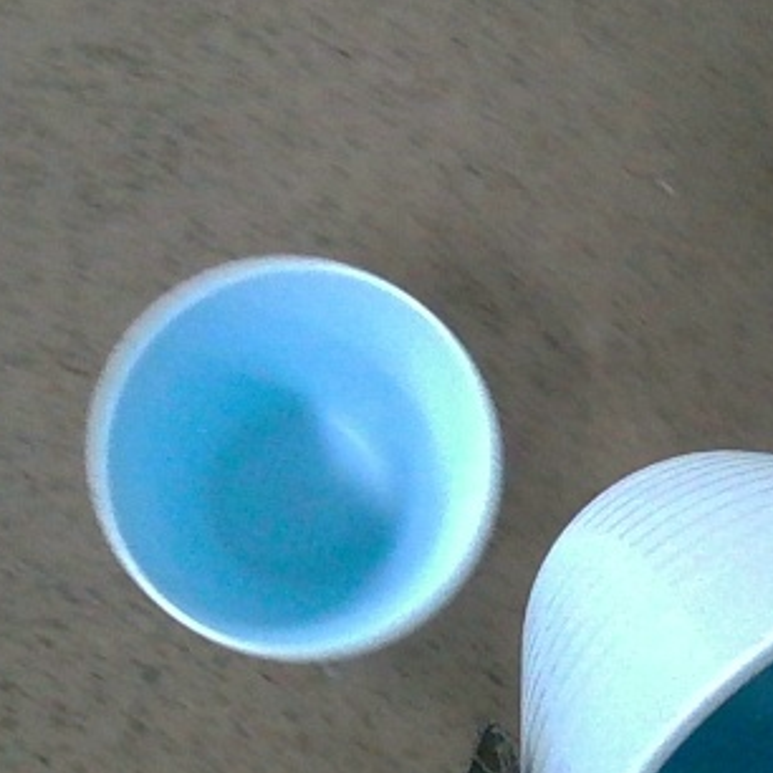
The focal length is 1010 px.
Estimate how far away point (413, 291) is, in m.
0.286
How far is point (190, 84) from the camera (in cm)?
28.0
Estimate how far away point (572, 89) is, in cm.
30.1
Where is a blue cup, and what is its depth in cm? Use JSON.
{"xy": [294, 438], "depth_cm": 27.1}
